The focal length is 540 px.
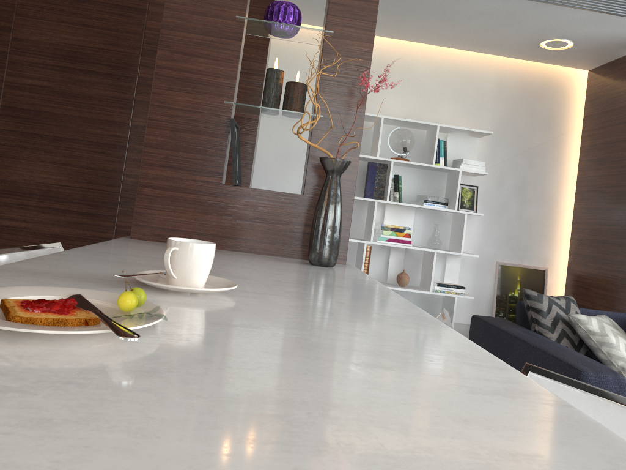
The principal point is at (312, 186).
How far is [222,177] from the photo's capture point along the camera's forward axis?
1818 millimetres

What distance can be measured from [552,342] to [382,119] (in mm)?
2643

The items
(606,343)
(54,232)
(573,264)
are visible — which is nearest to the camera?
(606,343)

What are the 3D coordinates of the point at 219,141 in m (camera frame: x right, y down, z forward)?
(-0.32, -0.15, 1.82)

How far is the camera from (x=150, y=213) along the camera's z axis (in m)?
1.79

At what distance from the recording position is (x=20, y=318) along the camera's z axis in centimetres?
56

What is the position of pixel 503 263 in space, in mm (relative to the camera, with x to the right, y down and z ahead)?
(1749, 704, 4959)

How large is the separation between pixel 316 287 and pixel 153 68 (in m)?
2.24

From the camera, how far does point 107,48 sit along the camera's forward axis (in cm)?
301

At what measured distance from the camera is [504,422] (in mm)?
481

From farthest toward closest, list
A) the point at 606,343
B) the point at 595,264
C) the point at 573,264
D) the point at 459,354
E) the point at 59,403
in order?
the point at 573,264 → the point at 595,264 → the point at 606,343 → the point at 459,354 → the point at 59,403

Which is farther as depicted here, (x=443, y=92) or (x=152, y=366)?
(x=443, y=92)

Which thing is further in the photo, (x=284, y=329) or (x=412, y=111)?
(x=412, y=111)

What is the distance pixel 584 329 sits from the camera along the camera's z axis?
250cm

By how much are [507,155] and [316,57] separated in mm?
1976

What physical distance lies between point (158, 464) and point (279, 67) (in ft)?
5.55

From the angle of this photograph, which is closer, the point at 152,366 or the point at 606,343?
the point at 152,366

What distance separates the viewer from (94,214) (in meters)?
2.98

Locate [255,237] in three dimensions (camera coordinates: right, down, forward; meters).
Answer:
(-0.19, 0.17, 1.82)

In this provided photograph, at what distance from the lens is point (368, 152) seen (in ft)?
16.0

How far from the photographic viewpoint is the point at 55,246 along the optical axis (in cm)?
155

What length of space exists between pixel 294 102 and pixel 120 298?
4.24ft

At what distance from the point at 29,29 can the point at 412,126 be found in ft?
10.1
